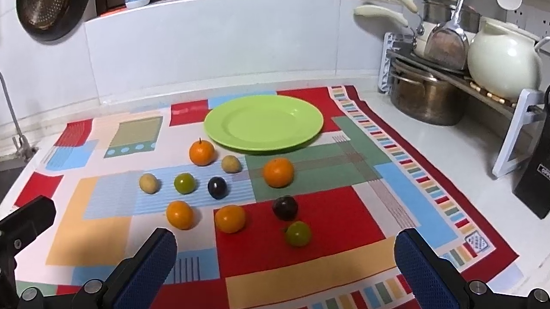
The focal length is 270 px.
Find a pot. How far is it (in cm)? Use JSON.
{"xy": [428, 96], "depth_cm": 49.6}
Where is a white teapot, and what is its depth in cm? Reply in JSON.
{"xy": [504, 62], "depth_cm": 29.5}
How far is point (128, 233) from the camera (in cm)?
27.2
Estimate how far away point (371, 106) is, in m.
0.587
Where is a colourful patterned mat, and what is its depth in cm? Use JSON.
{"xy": [316, 268], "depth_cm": 24.8}
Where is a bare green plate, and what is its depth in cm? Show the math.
Pixel: (263, 123)
Edge pixels: (204, 123), (322, 123)
Size in the image = 322 - 204 = 118 px
Physical size ≈ 21.5 cm
Distance = focal length · physical size / size in the image = 270 · 21.5 / 118 = 49.2 cm
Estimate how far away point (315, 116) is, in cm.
49.4
